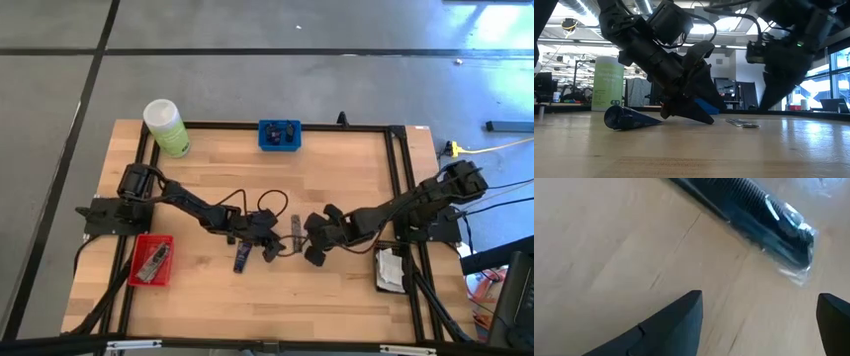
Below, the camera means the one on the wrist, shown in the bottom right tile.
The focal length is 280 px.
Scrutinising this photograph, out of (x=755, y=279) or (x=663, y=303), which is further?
(x=755, y=279)

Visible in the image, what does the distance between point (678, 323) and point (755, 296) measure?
2.25 inches

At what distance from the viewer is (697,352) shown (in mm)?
108

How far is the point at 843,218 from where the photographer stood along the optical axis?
0.173 metres

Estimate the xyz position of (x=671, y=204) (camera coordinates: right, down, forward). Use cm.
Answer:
(-0.8, -2.6, 11.9)

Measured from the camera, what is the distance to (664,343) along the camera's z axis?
0.226 feet

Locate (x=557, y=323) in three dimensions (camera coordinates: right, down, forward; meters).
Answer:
(-0.040, 0.017, 0.092)

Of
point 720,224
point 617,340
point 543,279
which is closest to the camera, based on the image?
point 617,340

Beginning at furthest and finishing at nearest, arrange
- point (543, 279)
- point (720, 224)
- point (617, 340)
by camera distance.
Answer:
point (720, 224) → point (543, 279) → point (617, 340)

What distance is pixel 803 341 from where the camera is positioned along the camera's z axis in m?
0.131

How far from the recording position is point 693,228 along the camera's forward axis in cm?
12.1

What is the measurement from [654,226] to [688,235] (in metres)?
0.015

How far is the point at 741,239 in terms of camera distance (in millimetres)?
131

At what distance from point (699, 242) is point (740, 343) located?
4.5cm

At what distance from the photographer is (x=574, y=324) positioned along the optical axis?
9.3cm

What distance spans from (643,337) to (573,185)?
0.064 metres

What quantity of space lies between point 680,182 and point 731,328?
6.6 centimetres

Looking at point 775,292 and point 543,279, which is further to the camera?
point 775,292

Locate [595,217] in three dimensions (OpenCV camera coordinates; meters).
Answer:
(-0.033, -0.017, 0.105)

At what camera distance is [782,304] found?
0.131 m

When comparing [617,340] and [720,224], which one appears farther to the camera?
[720,224]

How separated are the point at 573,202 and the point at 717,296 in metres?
0.063

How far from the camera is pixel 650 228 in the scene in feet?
0.369
